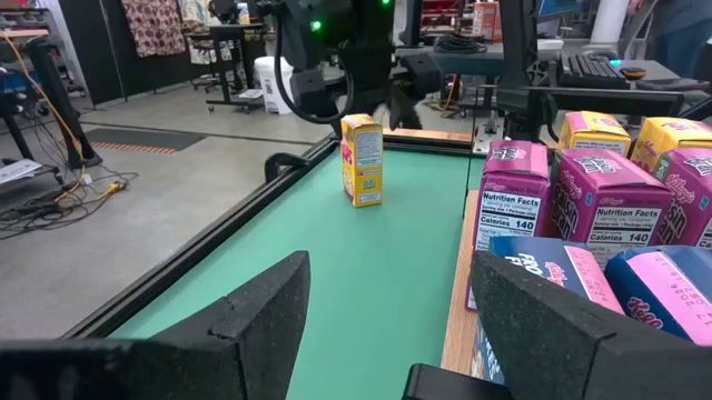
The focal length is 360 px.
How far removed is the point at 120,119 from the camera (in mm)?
3450

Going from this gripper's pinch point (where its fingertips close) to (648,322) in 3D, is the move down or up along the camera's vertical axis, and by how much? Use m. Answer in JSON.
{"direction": "down", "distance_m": 0.026}

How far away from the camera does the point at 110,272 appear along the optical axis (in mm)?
1535

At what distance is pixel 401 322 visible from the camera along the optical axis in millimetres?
342

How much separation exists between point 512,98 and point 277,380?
0.600 m

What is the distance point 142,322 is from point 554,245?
0.368 metres

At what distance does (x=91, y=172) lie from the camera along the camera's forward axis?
2.408 metres

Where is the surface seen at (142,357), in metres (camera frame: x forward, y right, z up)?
(0.037, -0.023, -0.016)

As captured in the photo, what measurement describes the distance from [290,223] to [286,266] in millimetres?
415

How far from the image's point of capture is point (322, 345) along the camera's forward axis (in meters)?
0.323

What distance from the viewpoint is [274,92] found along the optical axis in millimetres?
3282

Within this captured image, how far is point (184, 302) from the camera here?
37.3cm

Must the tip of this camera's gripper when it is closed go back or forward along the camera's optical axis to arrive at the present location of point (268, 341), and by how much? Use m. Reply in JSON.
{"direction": "back", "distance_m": 0.038}

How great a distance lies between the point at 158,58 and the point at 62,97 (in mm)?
2065

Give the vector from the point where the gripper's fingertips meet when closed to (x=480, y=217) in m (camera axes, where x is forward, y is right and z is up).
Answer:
(0.141, 0.074, 0.009)

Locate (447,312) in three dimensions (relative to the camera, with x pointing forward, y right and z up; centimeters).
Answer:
(35.1, 8.7, -10.7)

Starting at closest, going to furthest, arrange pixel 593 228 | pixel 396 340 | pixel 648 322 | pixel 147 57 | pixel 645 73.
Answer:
pixel 648 322, pixel 593 228, pixel 396 340, pixel 645 73, pixel 147 57

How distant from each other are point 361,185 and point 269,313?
44.1 centimetres

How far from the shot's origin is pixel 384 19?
1.209 ft

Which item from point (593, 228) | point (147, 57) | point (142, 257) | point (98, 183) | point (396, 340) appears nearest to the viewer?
point (593, 228)

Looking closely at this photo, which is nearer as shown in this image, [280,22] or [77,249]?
[280,22]

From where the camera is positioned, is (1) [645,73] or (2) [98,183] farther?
(2) [98,183]

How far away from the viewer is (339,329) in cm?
33.8

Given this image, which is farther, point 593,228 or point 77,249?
point 77,249

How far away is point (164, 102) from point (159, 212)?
96.68 inches

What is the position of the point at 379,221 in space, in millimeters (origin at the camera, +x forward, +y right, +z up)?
(496, 28, -25)

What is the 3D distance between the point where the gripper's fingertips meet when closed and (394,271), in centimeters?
30.4
